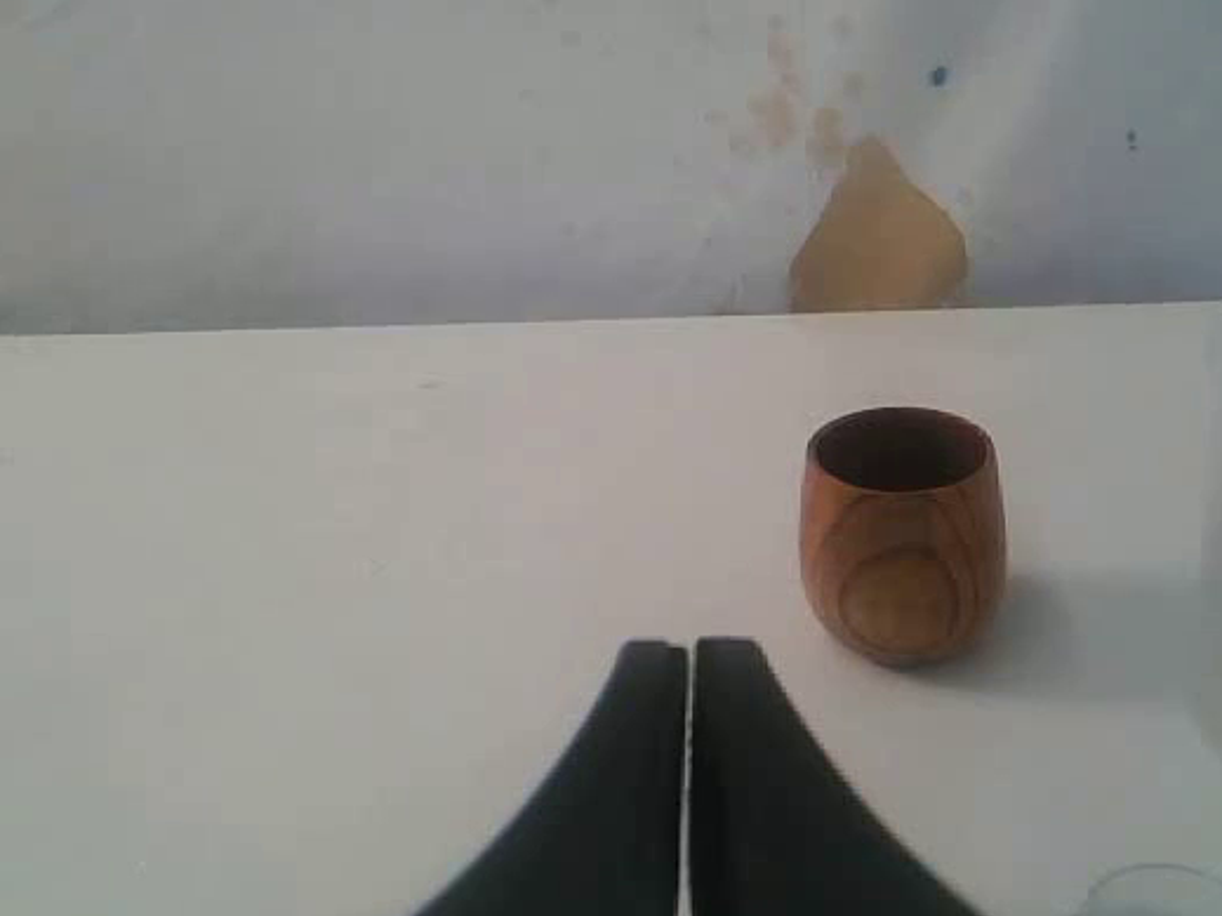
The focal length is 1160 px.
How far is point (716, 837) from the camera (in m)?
0.089
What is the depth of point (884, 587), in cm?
40.3
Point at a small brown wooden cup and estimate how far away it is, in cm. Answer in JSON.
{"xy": [900, 523], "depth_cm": 39.3}
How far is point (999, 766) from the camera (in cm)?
38.4
